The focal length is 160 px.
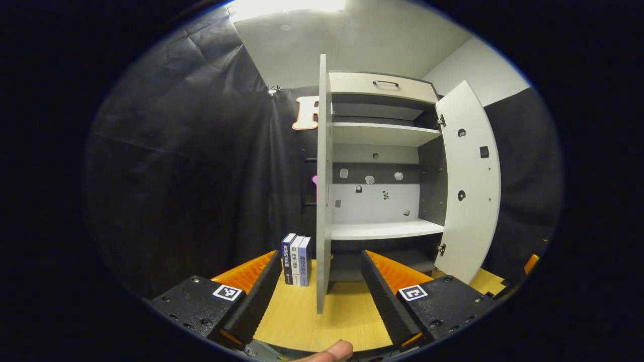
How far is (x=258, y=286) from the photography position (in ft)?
0.26

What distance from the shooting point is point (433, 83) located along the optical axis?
1.51m

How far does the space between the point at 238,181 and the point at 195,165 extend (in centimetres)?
27.9

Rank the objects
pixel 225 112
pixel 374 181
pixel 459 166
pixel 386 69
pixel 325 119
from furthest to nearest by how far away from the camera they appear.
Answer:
1. pixel 386 69
2. pixel 374 181
3. pixel 225 112
4. pixel 459 166
5. pixel 325 119

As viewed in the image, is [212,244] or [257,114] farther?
[257,114]

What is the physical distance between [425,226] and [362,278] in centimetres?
34.3

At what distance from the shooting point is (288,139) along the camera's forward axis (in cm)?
95.7

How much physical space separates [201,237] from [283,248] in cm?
32.5

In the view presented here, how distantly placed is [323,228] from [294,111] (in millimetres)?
954

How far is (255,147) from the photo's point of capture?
31.90 inches

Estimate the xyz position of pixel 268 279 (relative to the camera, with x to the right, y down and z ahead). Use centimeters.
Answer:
(-4.2, 8.7, 10.1)

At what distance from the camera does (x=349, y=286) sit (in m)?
0.59

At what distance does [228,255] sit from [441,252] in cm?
86.7

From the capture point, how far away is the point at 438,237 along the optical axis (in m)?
0.49

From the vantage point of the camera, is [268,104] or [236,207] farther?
[268,104]

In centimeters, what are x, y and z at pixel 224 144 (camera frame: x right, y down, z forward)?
(-37.3, -17.1, 52.4)

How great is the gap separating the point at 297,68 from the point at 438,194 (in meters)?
1.70

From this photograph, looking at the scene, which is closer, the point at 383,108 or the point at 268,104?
the point at 383,108

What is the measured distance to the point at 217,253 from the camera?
1.547 ft

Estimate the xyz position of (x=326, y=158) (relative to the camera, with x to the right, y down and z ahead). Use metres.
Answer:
(0.009, -0.054, 0.306)

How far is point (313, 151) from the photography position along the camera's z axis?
94.2 cm

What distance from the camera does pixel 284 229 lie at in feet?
3.05

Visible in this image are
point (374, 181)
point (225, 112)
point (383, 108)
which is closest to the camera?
point (225, 112)
